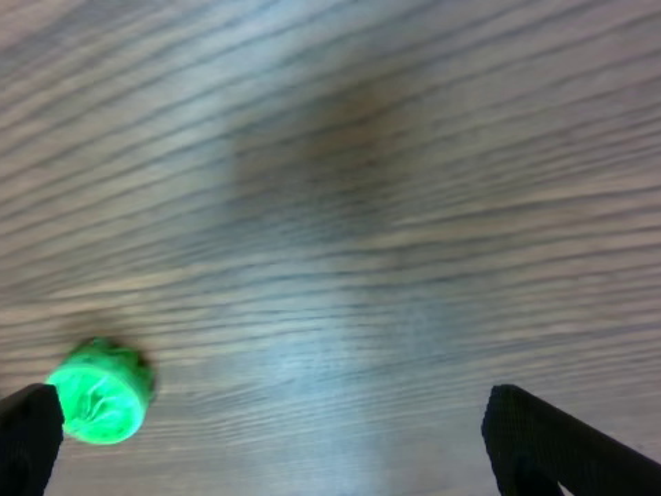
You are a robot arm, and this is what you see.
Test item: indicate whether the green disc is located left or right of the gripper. left
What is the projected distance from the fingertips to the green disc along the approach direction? 9.8 cm
